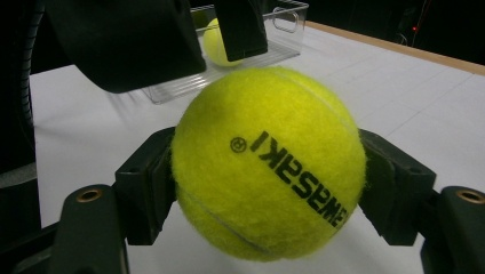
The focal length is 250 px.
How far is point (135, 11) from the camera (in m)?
0.035
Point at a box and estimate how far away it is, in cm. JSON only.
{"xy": [284, 11], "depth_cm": 33.5}
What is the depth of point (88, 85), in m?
0.334
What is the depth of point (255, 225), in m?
0.068
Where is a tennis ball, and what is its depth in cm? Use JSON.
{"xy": [268, 156], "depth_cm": 6.6}
